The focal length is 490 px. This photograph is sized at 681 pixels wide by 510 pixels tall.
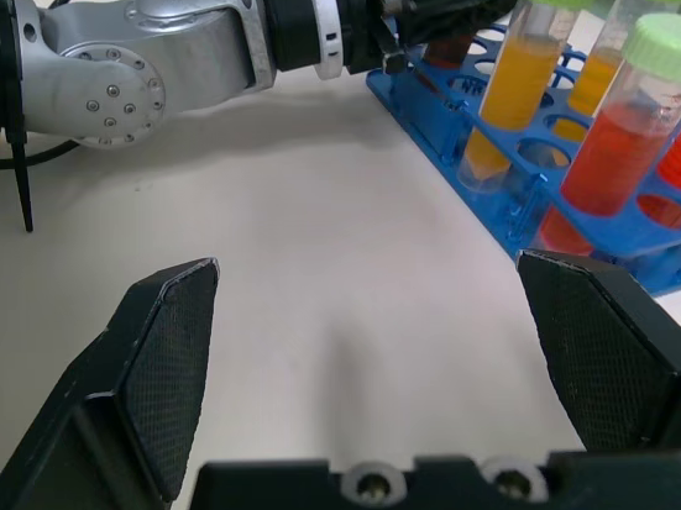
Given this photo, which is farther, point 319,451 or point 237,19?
point 237,19

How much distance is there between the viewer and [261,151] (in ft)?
0.948

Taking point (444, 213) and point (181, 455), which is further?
point (444, 213)

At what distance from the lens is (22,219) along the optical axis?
224 millimetres

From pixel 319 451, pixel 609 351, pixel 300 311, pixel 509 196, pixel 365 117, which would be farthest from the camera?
pixel 365 117

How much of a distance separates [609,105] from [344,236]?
126 millimetres

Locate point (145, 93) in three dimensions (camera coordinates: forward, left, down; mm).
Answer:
(230, 92, -77)

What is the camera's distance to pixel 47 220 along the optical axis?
225 mm

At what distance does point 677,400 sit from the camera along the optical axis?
0.063 metres

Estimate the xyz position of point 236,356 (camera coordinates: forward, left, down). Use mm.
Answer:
(187, 40, 39)

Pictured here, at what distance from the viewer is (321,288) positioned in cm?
21.9

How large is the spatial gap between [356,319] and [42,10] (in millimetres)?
196

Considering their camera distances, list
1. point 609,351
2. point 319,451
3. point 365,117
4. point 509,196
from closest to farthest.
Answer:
point 609,351
point 319,451
point 509,196
point 365,117

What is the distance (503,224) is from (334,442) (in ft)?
0.505

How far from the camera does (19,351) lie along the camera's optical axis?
17.8 centimetres

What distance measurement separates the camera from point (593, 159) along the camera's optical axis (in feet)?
0.681

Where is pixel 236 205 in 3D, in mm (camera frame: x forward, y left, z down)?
(251, 53, -25)

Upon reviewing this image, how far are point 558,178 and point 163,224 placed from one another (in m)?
0.188

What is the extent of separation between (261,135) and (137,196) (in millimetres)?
90

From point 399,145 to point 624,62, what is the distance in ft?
0.470

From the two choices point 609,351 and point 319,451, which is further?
point 319,451

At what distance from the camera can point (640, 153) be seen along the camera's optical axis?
0.197 metres

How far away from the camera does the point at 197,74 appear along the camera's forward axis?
23.8 centimetres
